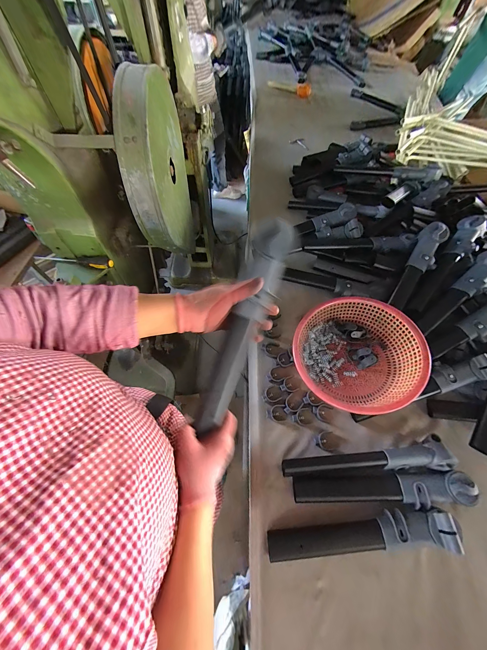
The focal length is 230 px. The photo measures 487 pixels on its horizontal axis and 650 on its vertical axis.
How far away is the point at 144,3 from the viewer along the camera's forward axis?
657 millimetres

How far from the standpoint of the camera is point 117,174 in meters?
0.686

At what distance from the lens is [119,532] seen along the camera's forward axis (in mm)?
171

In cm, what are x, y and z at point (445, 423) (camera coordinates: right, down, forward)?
(52.6, 25.6, 60.8)

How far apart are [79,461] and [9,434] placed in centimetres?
5.2

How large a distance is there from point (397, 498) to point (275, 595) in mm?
314

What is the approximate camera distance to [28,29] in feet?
1.298

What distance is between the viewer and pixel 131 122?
49.0 centimetres

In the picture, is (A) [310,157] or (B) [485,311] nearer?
(B) [485,311]

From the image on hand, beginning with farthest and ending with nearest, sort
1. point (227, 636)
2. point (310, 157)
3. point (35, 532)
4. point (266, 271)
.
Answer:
1. point (310, 157)
2. point (227, 636)
3. point (266, 271)
4. point (35, 532)

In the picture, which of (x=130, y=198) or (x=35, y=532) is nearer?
(x=35, y=532)

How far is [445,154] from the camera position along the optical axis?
112.5 cm

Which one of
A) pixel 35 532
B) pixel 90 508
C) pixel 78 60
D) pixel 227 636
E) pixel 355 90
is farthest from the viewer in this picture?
pixel 355 90

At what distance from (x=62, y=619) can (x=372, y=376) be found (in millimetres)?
672

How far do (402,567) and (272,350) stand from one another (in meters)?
0.524

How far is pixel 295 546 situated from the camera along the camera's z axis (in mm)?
467

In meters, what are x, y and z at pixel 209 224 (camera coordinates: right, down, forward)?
(-0.211, -0.621, 1.443)

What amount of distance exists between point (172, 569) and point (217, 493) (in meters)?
0.276

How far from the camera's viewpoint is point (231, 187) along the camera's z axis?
2090 mm

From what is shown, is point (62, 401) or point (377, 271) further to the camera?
point (377, 271)

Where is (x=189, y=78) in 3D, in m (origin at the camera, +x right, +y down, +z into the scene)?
(-0.193, -0.875, 0.832)

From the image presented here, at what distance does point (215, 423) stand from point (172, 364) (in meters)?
1.011

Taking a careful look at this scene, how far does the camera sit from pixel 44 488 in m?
0.164
